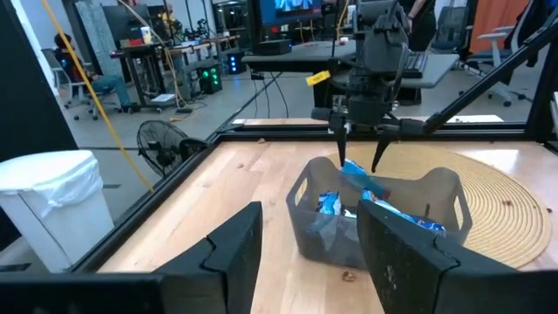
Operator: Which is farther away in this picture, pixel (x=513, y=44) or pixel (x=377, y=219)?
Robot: Looks like pixel (x=513, y=44).
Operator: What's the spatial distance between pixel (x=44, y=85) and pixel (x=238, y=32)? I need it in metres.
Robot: That's roughly 4.01 m.
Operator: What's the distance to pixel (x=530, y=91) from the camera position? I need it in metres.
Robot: Close to 3.34 m.
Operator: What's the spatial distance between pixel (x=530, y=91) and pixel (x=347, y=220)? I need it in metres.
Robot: Just about 4.29 m.
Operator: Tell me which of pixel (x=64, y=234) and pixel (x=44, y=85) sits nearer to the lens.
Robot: It's pixel (x=64, y=234).
